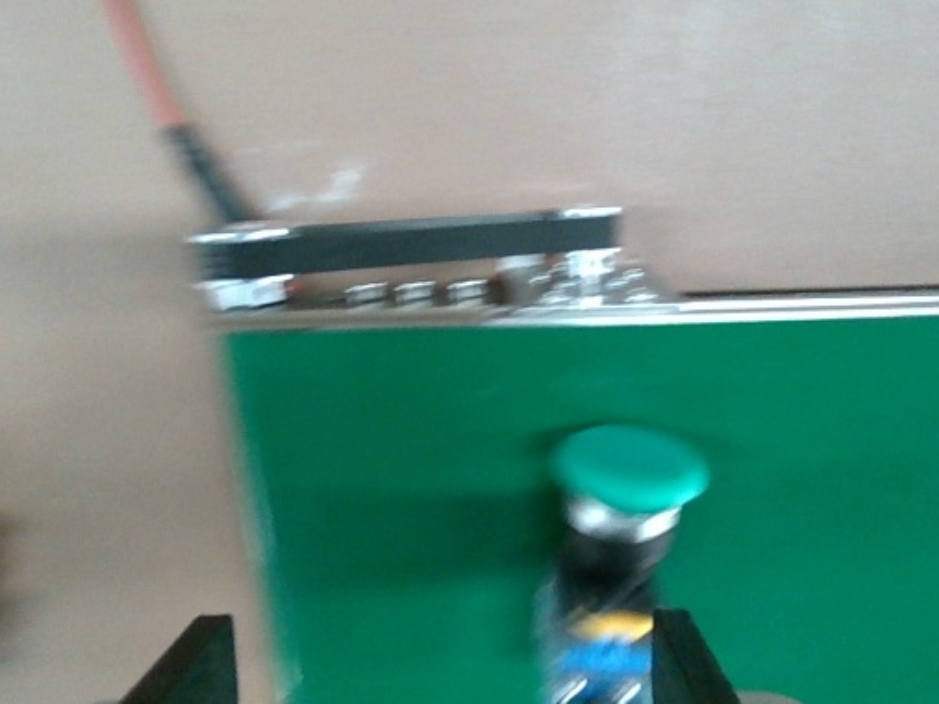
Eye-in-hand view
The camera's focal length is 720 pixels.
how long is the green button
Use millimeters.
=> 46 mm
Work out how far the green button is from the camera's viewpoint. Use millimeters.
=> 199 mm
